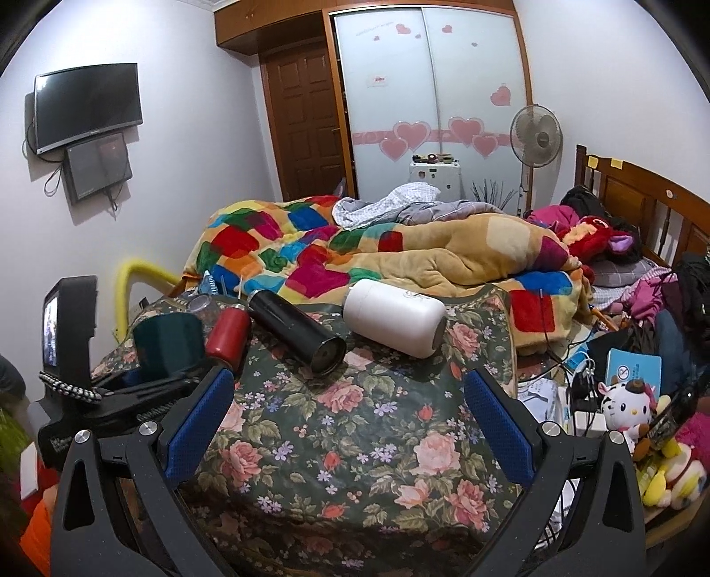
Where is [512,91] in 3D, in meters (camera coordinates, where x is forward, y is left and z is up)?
(1.410, -1.308, 1.592)

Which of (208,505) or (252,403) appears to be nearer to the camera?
(208,505)

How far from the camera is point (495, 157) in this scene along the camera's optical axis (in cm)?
176.2

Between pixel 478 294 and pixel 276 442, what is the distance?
0.496 metres

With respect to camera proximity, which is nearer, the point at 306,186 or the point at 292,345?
the point at 292,345

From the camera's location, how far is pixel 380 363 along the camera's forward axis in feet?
1.251

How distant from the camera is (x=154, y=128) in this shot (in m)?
1.199

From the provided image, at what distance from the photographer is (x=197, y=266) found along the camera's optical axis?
92.4 centimetres

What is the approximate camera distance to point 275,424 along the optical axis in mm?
321

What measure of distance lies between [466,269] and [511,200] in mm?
1779

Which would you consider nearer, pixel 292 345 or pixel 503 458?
pixel 503 458

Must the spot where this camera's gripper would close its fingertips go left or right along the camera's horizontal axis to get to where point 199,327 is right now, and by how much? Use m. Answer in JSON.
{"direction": "left", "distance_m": 0.134}

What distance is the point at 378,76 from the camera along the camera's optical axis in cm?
162.4

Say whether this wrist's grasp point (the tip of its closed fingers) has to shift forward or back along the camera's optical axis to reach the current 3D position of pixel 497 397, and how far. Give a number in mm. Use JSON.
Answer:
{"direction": "back", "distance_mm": 40}

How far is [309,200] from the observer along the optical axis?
124.8 cm

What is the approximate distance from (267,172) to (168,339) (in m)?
3.031

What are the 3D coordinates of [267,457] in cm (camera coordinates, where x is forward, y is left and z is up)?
(28.1, 9.6, -19.9)

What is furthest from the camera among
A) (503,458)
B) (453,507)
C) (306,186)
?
(306,186)

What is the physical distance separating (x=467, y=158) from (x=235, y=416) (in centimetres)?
224.7

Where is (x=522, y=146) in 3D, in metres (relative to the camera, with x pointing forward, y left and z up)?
(1.266, -1.104, 0.919)

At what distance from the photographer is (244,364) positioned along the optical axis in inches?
16.32

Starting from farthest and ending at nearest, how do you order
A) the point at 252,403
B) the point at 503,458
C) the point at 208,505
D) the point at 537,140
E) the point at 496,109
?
1. the point at 496,109
2. the point at 537,140
3. the point at 252,403
4. the point at 208,505
5. the point at 503,458

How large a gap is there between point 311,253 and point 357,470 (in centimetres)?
67.0

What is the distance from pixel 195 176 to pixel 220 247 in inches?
50.55

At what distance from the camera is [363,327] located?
38.6 cm

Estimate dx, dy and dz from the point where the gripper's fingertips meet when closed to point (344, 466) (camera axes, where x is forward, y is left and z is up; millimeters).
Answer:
(135, 3, -158)

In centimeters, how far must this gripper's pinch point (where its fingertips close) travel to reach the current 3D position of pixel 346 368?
26.4
